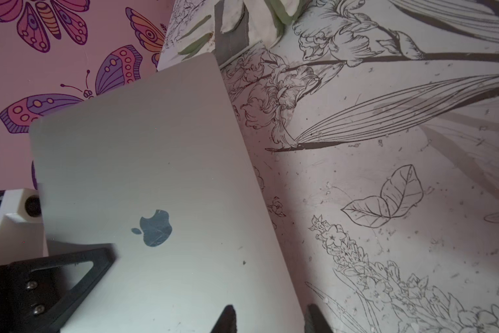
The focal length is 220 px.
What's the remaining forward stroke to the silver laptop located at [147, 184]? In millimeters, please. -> 138 mm
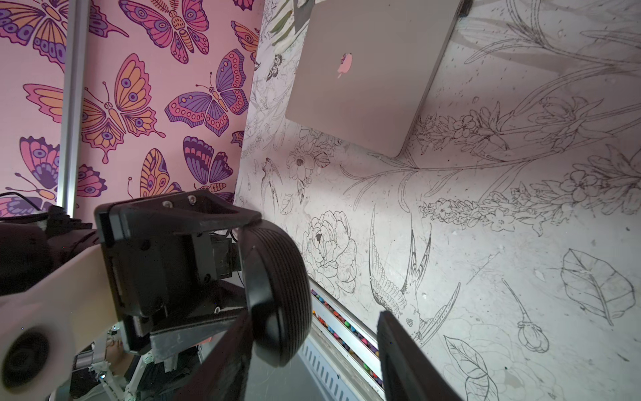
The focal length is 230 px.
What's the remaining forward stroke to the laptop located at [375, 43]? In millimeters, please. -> 326 mm
